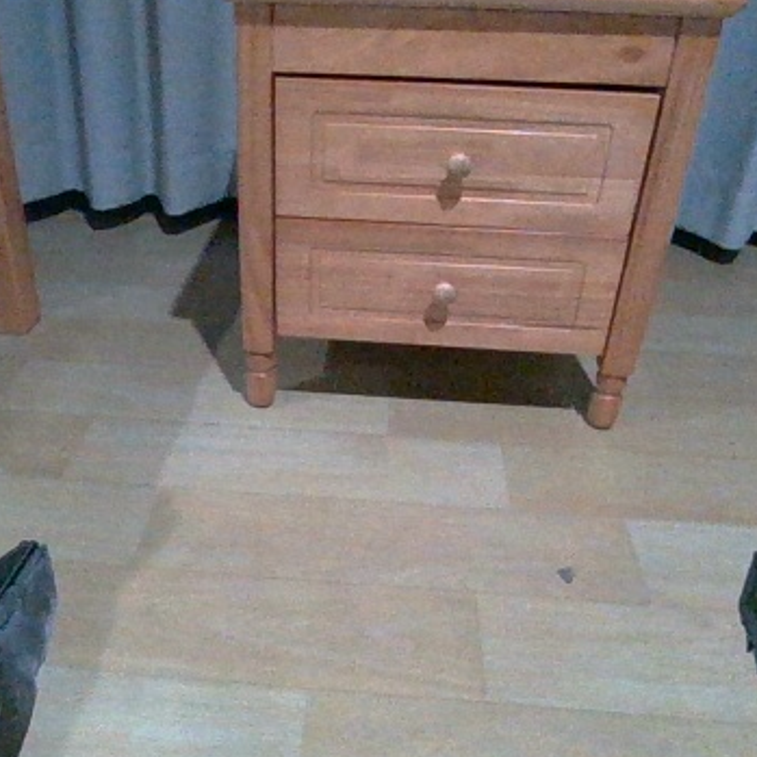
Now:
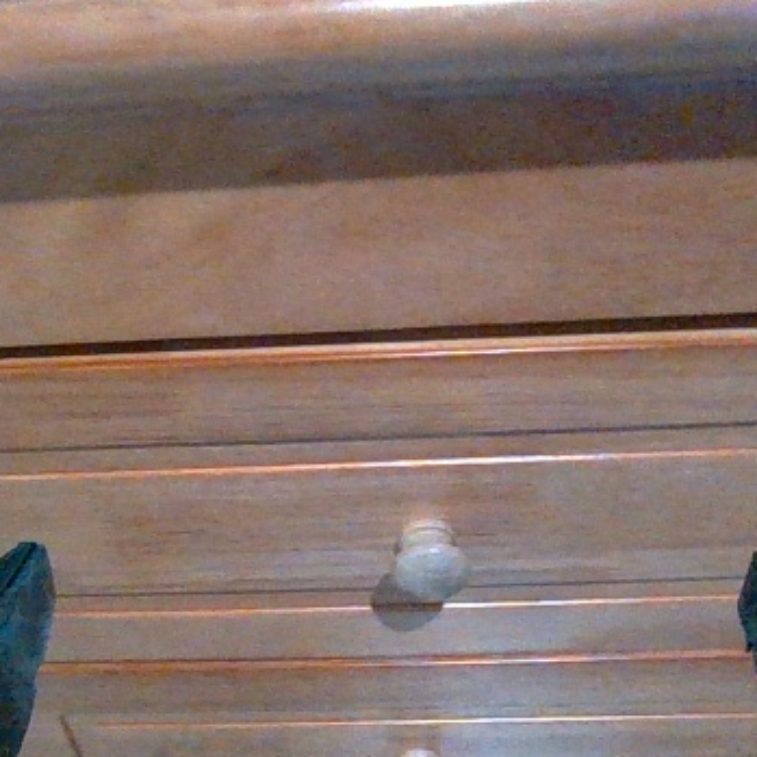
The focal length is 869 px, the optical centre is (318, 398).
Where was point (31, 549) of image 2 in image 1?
on the gripper
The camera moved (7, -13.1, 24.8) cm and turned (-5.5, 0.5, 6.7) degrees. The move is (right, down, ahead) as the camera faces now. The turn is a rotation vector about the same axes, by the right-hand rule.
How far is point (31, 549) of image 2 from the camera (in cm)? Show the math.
Same point in image 1: it moves with the camera, so can't triangulate
Depth by eye ≈ 9.7 cm
